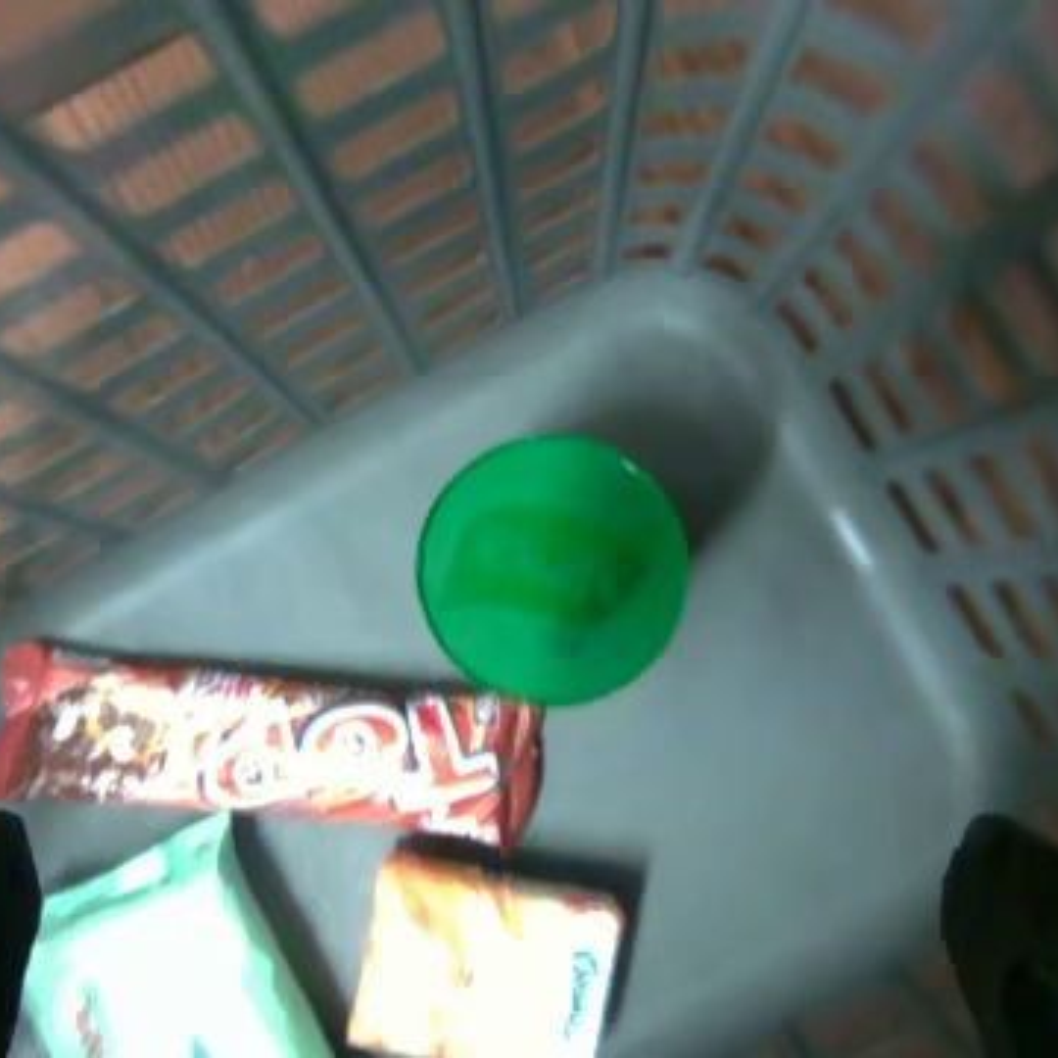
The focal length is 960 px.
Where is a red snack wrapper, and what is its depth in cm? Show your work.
Pixel: (127, 733)
Edges: (7, 719), (536, 770)
Size in the image = sqrt((536 - 7)^2 + (770 - 719)^2) = 531 px
True size: about 17.4 cm
Distance = focal length * true size / size in the image = 960 * 17.4 / 531 = 31.5 cm
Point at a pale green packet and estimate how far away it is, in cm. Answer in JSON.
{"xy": [160, 983], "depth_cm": 29.5}
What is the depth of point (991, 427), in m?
0.208
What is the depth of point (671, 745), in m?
0.307
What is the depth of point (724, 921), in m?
0.299
